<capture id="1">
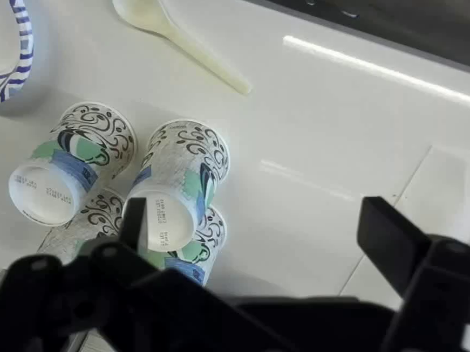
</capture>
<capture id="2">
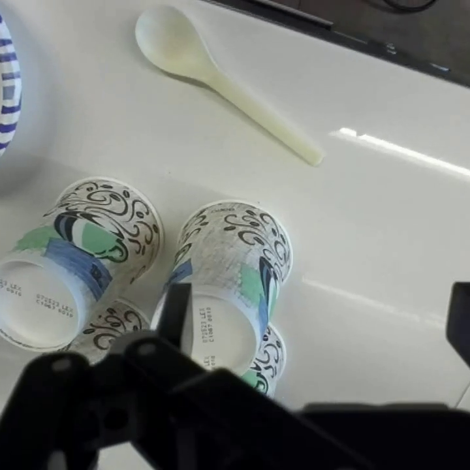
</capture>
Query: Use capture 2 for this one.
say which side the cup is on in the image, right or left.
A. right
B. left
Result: B. left
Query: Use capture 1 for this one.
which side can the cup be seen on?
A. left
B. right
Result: A. left
